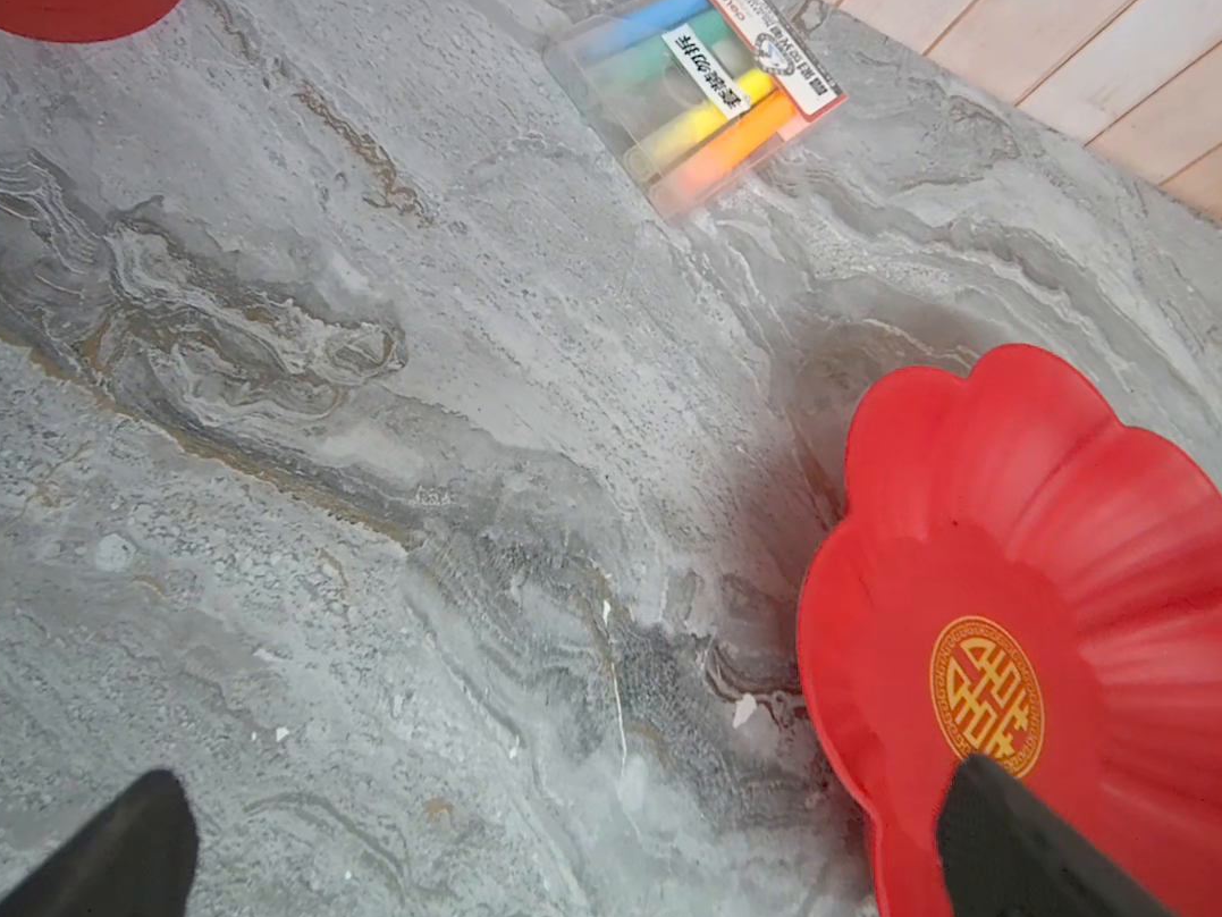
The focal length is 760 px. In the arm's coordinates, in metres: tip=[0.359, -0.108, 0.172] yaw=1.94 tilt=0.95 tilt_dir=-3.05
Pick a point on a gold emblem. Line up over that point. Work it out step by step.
Gold emblem: at (984, 687)
Spot straight below the gripper: (379, 764)
Error right in the image ~ 0.239 m
Error up in the image ~ 0.024 m
Image right, in the arm's axes = (cos(yaw), sin(yaw)) = (cos(1.94), sin(1.94)) = (-0.361, 0.933)
Image up, in the arm's axes = (-sin(yaw), cos(yaw)) = (-0.933, -0.361)
Move = error right * image right + error up * image up = 0.239 * (-0.361, 0.933) + 0.024 * (-0.933, -0.361) = (-0.109, 0.214) m
Target = tip + move = (0.359, -0.108) + (-0.109, 0.214) = (0.250, 0.106) m
Distance to move = sqrt((-0.109)**2 + 0.214**2) = 0.240 m
Lined up before the move (within 0.02 m)? 0.240 >= 0.02, so no
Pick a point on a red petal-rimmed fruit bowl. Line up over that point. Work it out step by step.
Red petal-rimmed fruit bowl: at (1036, 616)
Spot straight below the gripper: (379, 764)
Error right in the image ~ 0.275 m
Error up in the image ~ 0.052 m
Image right, in the arm's axes = (cos(yaw), sin(yaw)) = (cos(1.94), sin(1.94)) = (-0.361, 0.933)
Image up, in the arm's axes = (-sin(yaw), cos(yaw)) = (-0.933, -0.361)
Move = error right * image right + error up * image up = 0.275 * (-0.361, 0.933) + 0.052 * (-0.933, -0.361) = (-0.148, 0.238) m
Target = tip + move = (0.359, -0.108) + (-0.148, 0.238) = (0.211, 0.130) m
Distance to move = sqrt((-0.148)**2 + 0.238**2) = 0.280 m
Lined up before the move (within 0.02 m)? 0.280 >= 0.02, so no
